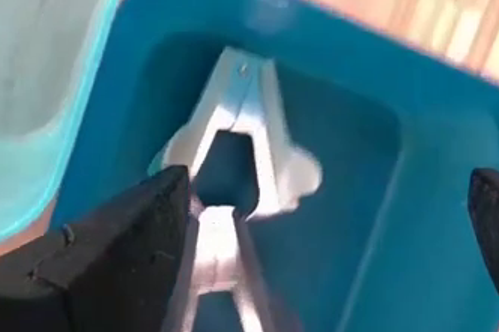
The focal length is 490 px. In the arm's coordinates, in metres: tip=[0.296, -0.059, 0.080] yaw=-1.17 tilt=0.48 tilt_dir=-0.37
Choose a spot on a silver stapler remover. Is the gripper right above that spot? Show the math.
Silver stapler remover: at (269, 173)
Spot straight below the gripper: (268, 172)
Error right in the picture ≈ 0.000 m
Error up in the picture ≈ 0.000 m
Picture right, in the arm's axes = (cos(yaw), sin(yaw)) = (cos(-1.17), sin(-1.17)) = (0.390, -0.921)
Picture up, in the arm's axes = (-sin(yaw), cos(yaw)) = (0.921, 0.390)
Move = error right × picture right + error up × picture up = 0.000 × (0.390, -0.921) + 0.000 × (0.921, 0.390) = (0.000, 0.000) m
Target = tip + move = (0.296, -0.059) + (0.000, 0.000) = (0.296, -0.059) m
Length of the move = √(0.000² + 0.000²) = 0.000 m
Lined up (within 0.02 m)? 0.000 < 0.02, so yes
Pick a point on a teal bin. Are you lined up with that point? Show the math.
Teal bin: at (465, 125)
Spot straight below the gripper: (268, 172)
Error right in the picture ≈ 0.068 m
Error up in the picture ≈ 0.015 m
Picture right, in the arm's axes = (cos(yaw), sin(yaw)) = (cos(-1.17), sin(-1.17)) = (0.390, -0.921)
Picture up, in the arm's axes = (-sin(yaw), cos(yaw)) = (0.921, 0.390)
Move = error right × picture right + error up × picture up = 0.068 × (0.390, -0.921) + 0.015 × (0.921, 0.390) = (0.040, -0.057) m
Target = tip + move = (0.296, -0.059) + (0.040, -0.057) = (0.336, -0.116) m
Length of the move = √(0.040² + (-0.057)²) = 0.070 m
Lined up (within 0.02 m)? 0.070 ≥ 0.02, so no
